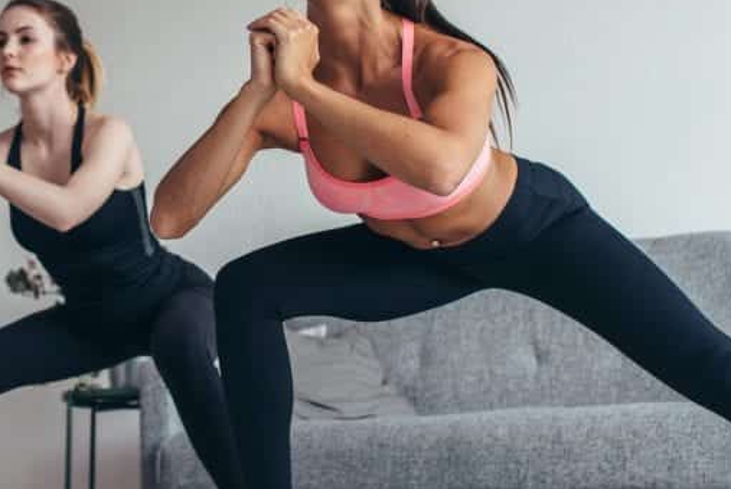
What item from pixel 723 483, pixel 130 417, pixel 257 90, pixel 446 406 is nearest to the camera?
pixel 257 90

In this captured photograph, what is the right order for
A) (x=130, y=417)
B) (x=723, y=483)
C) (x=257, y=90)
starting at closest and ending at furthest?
(x=257, y=90) < (x=723, y=483) < (x=130, y=417)

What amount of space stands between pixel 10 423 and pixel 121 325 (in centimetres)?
200

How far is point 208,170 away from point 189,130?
2656 mm

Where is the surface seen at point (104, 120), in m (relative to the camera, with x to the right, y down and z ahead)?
(-0.56, -0.27, 3.32)

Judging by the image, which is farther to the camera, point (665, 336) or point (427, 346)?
point (427, 346)

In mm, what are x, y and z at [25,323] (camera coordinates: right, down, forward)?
(-734, 171, 3341)

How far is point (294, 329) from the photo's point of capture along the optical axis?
4281 mm

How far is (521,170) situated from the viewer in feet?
7.50

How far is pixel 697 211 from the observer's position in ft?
13.5

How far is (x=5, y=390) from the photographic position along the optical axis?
3249mm

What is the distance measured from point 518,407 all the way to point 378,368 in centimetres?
43

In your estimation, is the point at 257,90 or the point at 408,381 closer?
the point at 257,90

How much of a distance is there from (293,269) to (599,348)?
5.41 feet

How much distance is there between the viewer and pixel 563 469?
10.5 ft

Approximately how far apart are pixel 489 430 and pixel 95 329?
859mm

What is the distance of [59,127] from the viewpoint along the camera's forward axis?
11.2 feet

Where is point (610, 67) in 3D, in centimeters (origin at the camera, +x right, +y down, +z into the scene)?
(68, -49, 429)

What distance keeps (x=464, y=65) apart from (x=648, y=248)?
5.87 ft

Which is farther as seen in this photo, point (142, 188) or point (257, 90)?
point (142, 188)

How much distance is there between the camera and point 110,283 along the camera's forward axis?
319 cm

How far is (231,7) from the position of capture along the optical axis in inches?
194

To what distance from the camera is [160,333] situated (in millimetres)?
3096
